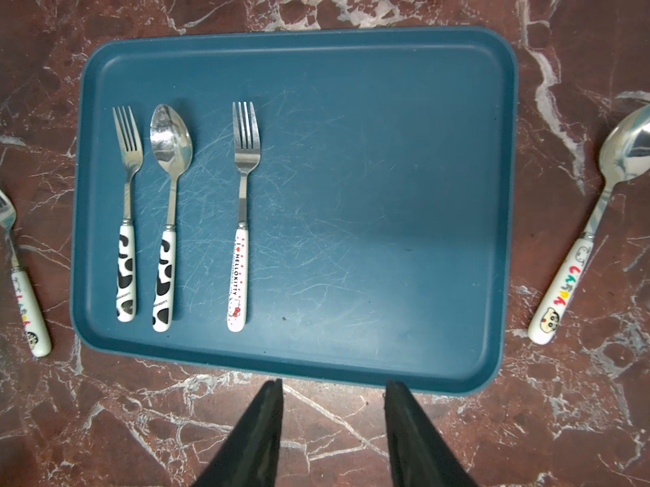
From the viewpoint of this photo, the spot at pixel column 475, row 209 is 8.5 inches away.
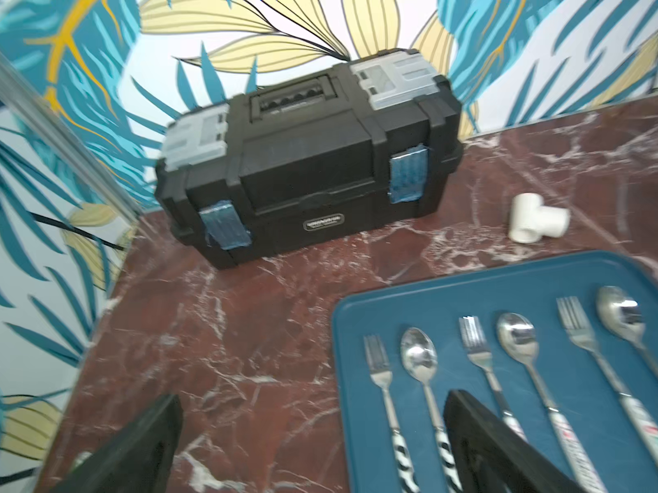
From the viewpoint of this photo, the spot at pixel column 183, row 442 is 12.8 inches away.
